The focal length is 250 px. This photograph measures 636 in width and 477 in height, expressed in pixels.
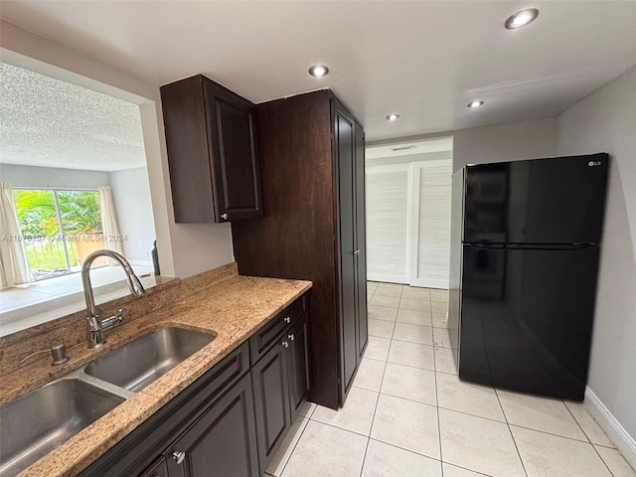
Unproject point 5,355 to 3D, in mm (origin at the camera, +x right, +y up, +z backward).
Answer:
(-1138, -425, -928)

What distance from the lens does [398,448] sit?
1.55 metres

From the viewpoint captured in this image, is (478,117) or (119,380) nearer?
(119,380)

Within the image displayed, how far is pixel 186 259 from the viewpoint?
1679mm

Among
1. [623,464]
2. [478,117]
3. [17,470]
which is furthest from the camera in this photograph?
[478,117]

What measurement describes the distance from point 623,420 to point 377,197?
3440 mm

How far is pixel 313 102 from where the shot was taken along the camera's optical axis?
1593 millimetres

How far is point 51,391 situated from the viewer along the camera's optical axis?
3.00ft

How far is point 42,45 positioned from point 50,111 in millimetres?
1401

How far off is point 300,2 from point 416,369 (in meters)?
2.61

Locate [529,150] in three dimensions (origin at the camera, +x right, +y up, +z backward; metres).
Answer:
(2.06, 0.86, -2.49)

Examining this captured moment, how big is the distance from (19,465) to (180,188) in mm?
1257

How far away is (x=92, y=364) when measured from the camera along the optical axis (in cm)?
105

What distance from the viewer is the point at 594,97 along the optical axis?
1.78 metres

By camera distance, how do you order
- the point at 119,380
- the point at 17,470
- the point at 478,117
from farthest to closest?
the point at 478,117, the point at 119,380, the point at 17,470

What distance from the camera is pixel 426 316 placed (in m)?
3.24

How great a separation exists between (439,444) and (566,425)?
88cm

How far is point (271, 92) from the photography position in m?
1.59

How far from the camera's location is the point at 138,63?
4.05 ft

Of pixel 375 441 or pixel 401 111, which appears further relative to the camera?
pixel 401 111

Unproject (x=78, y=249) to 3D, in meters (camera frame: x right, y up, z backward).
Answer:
(-3.09, -0.15, -3.28)

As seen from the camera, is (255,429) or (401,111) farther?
(401,111)

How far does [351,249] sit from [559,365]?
66.1 inches
